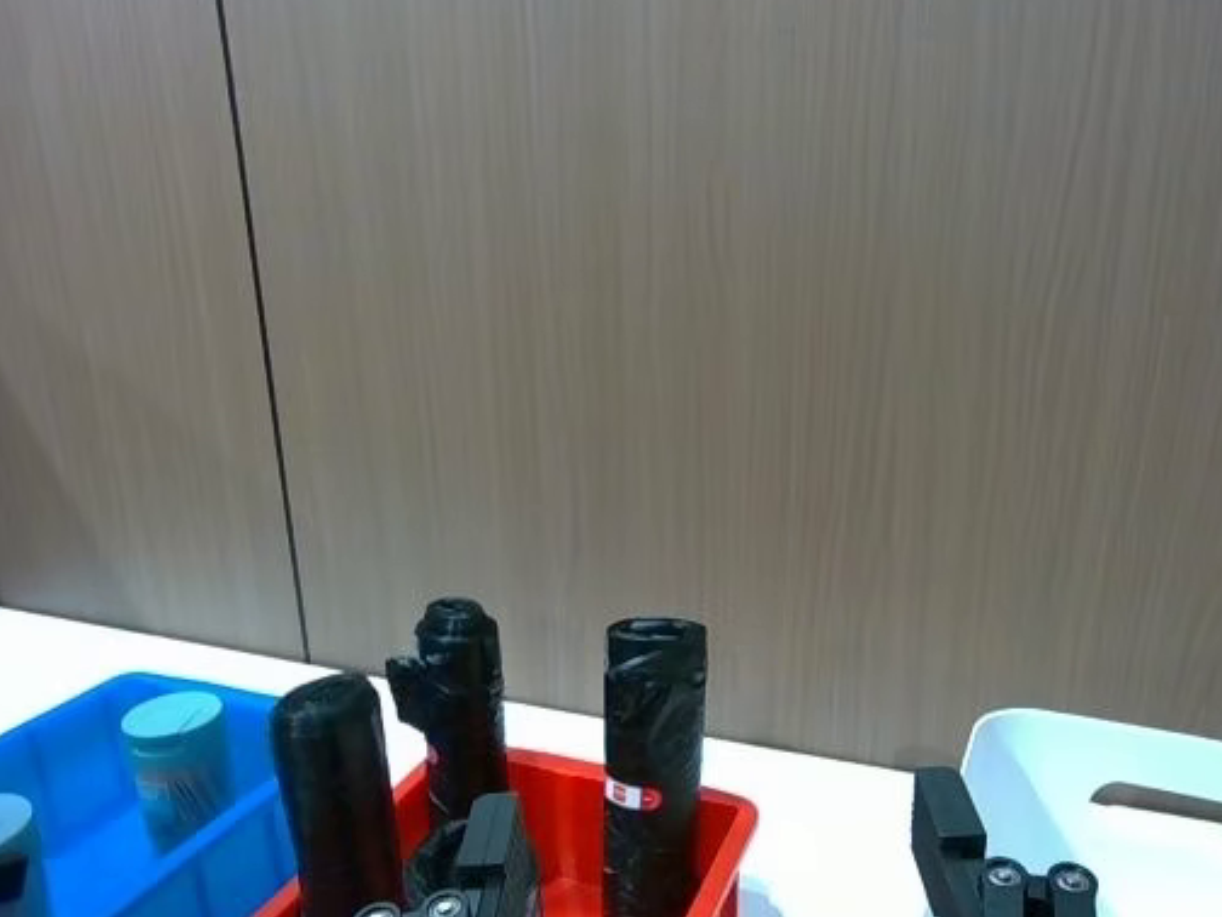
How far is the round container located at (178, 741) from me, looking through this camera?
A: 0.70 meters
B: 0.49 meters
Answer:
B
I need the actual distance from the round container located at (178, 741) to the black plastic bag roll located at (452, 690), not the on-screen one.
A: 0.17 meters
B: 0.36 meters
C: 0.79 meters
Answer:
A
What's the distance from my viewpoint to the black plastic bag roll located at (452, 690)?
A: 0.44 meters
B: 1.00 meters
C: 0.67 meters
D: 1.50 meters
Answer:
A
